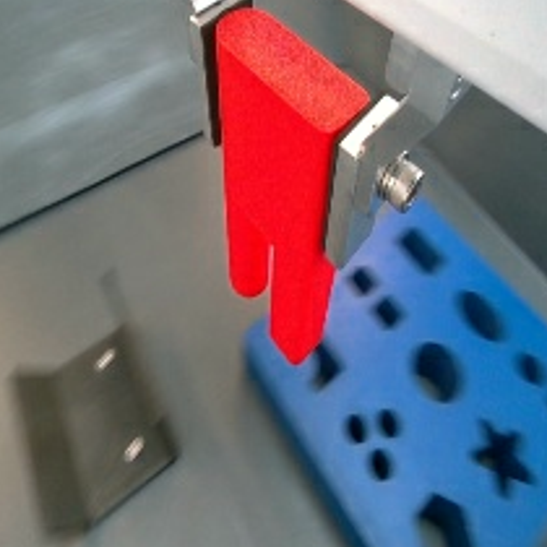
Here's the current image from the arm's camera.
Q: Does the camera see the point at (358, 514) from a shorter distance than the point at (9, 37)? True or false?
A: True
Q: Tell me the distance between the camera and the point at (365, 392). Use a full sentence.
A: Relative to the camera, the point at (365, 392) sits at a depth of 33.9 centimeters.
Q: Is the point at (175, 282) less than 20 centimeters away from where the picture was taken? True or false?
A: False
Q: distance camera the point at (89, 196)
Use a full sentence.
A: The picture puts the point at (89, 196) at a depth of 49.5 centimeters.
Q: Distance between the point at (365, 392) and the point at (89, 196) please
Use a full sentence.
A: Taking depth into account, the point at (365, 392) and the point at (89, 196) are 37.1 centimeters apart.
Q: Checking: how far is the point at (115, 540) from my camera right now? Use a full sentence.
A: In this image, the depth of the point at (115, 540) is roughly 33.1 centimeters.
